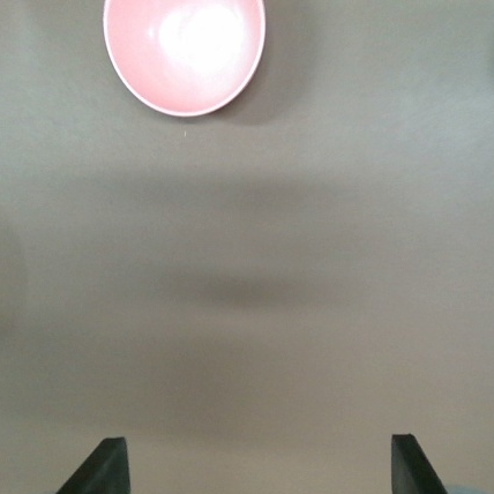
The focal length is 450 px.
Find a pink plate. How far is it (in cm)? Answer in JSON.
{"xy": [185, 54], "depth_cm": 41.4}
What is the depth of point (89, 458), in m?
0.131
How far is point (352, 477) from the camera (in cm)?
50.5
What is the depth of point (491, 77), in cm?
38.6
